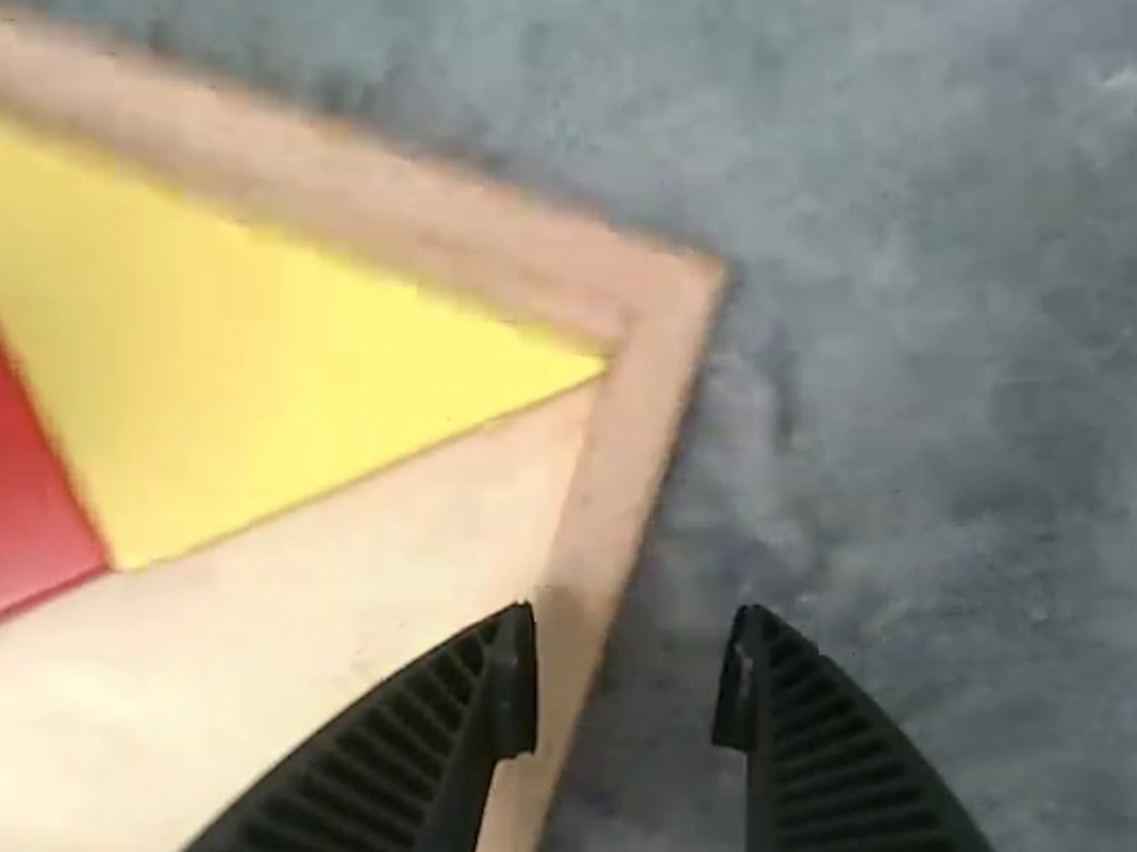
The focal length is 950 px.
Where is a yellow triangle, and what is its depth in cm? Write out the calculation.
Location: (218, 367)
Opposite edges: (121, 566), (260, 224)
Size in the image = sqrt((260 - 121)**2 + (566 - 224)**2) = 369 px
True size ~ 4.9 cm
Depth = focal length * true size / size in the image = 950 * 4.9 / 369 = 12.6 cm
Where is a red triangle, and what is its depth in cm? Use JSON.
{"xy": [5, 539], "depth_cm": 12.5}
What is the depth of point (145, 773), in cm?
13.2
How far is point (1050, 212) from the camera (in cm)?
14.2
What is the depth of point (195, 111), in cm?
12.6
